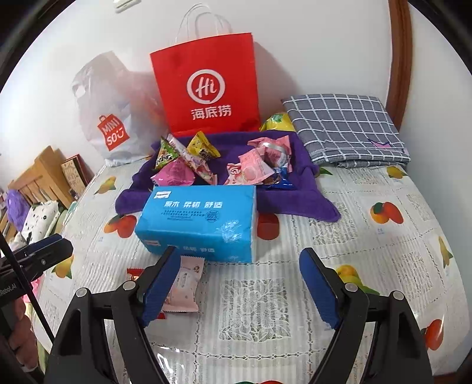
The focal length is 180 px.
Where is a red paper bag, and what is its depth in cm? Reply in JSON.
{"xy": [207, 83], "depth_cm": 33.0}
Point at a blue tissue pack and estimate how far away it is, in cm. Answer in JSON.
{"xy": [209, 221], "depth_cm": 20.3}
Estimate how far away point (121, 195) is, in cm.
29.2
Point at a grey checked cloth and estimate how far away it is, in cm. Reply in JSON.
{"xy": [350, 131], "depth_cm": 37.0}
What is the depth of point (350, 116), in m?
0.387
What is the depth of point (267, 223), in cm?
26.6
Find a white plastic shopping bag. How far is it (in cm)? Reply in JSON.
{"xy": [120, 118], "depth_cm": 34.3}
